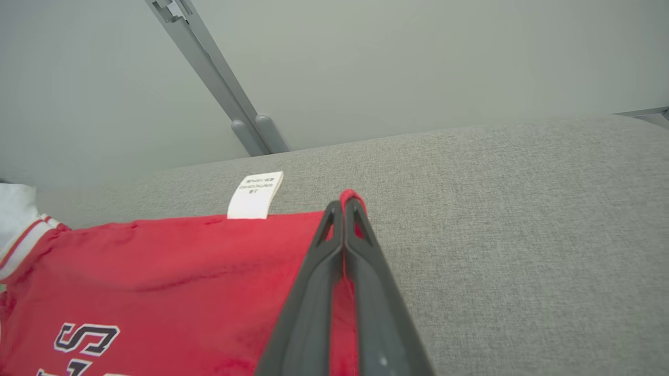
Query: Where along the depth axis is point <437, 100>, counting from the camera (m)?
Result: Roughly 0.564 m
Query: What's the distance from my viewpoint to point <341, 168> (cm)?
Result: Roughly 27.4 cm
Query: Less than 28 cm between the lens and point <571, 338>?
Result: Yes
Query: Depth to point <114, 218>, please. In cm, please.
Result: Roughly 30.5 cm
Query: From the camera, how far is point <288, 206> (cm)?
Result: Roughly 25.1 cm
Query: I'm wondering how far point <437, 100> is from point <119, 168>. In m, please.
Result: Roughly 0.978 m
